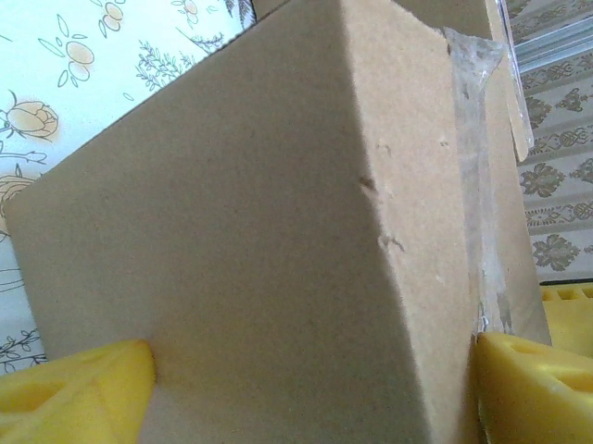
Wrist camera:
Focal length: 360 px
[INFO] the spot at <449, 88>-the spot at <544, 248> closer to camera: The spot at <449, 88>.
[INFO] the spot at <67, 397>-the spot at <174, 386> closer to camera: The spot at <67, 397>.
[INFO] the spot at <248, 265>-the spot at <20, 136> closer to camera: The spot at <248, 265>.
